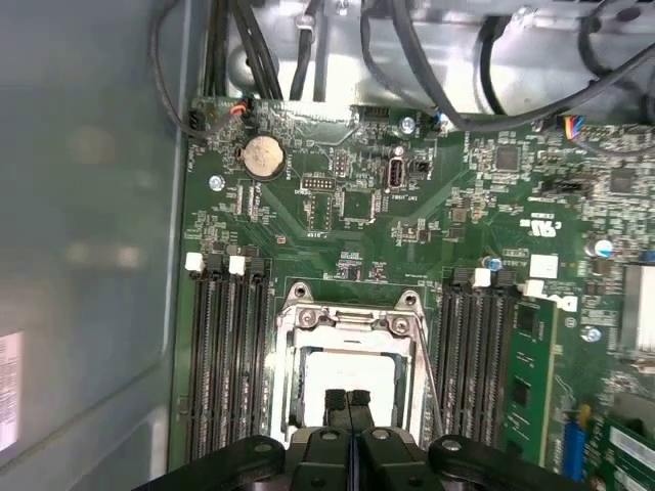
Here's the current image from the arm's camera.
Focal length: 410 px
the spot at (470,428) vs the spot at (38,15) farther ... the spot at (470,428)
the spot at (191,284) vs the spot at (538,421) farther ... the spot at (191,284)
range to the motherboard at (338,220) ... 8.1 inches
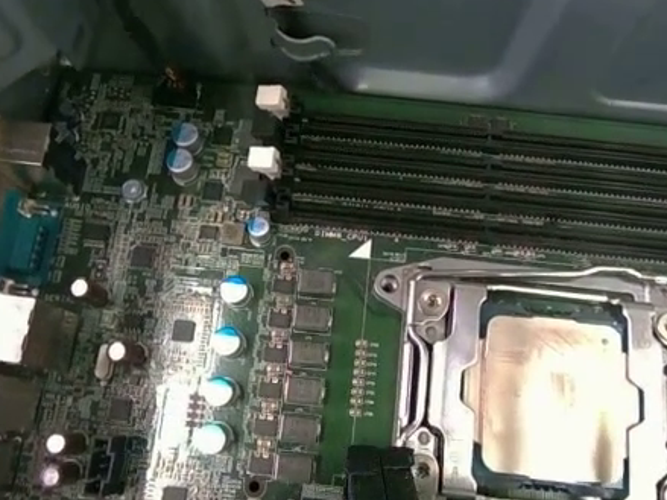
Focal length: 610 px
the spot at (37,5) vs the spot at (549,108) farther ... the spot at (549,108)
the spot at (445,163) vs the spot at (637,447) farther ... the spot at (445,163)
range to the spot at (458,332) ... 6.7 inches
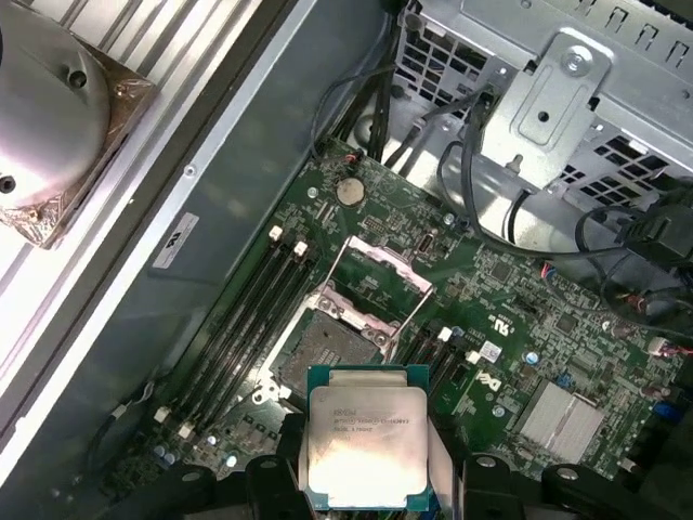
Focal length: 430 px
range to the cpu cover at (381,284) ... 12.2 inches
